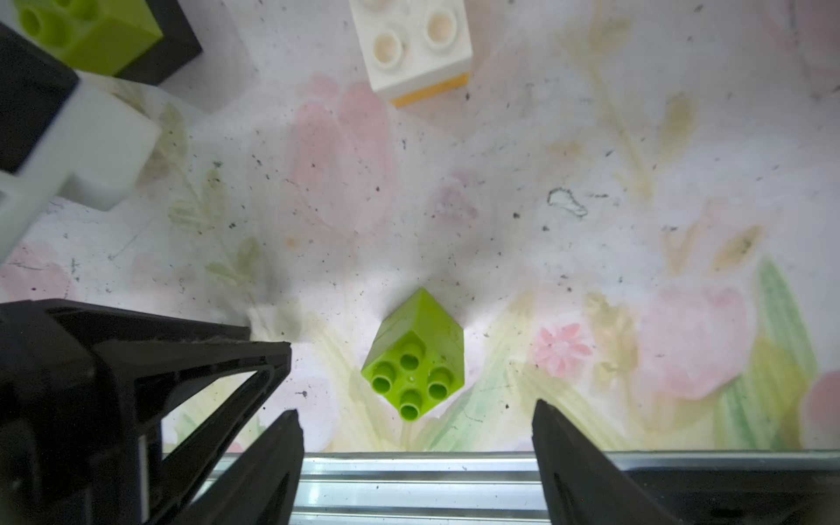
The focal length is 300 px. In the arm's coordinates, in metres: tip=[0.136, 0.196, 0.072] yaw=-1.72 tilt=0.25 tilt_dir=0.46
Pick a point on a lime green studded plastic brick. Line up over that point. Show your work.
Lime green studded plastic brick: at (412, 370)
Where the gripper would land: (425, 380)
Gap right in the picture ~ -0.005 m
Gap up in the picture ~ 0.004 m
Picture right, in the arm's axes = (cos(yaw), sin(yaw)) = (cos(-1.72), sin(-1.72)) = (-0.149, -0.989)
Picture up, in the arm's axes = (-sin(yaw), cos(yaw)) = (0.989, -0.149)
Move = gap right * picture right + gap up * picture up = -0.005 * (-0.149, -0.989) + 0.004 * (0.989, -0.149) = (0.005, 0.004) m
Goal = tip + move = (0.136, 0.196) + (0.005, 0.004) = (0.141, 0.200) m
Distance to move = sqrt(0.005**2 + 0.004**2) = 0.006 m
Lined up already (within 0.02 m)? 0.006 < 0.02, so yes
